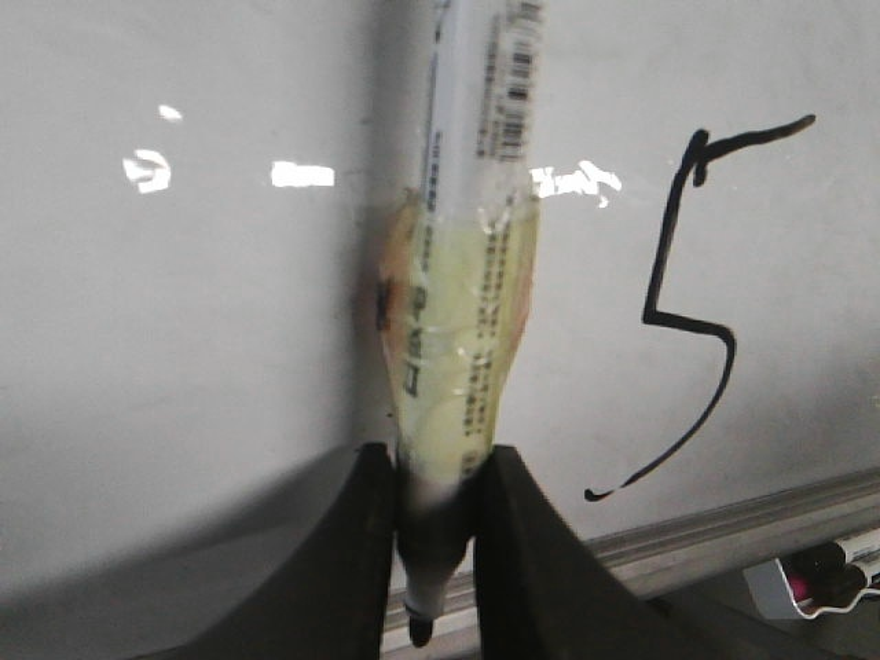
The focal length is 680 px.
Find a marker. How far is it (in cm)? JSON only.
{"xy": [459, 250], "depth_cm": 9.1}
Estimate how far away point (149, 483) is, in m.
0.118
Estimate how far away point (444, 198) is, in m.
0.096
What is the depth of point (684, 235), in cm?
15.5
